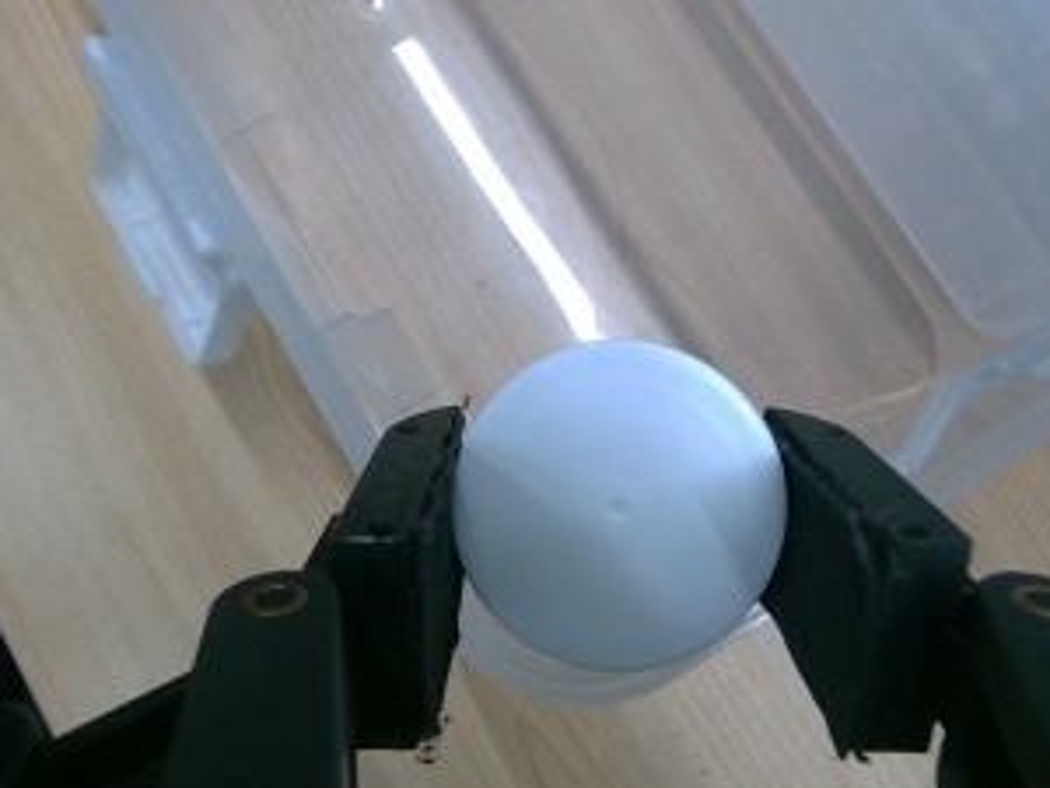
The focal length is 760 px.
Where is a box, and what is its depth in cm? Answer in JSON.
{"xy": [908, 201], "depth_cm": 27.1}
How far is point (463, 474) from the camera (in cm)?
9.1
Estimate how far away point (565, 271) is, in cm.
26.7
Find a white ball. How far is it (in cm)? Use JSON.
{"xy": [621, 499], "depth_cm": 8.7}
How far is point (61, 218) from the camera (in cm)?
27.0
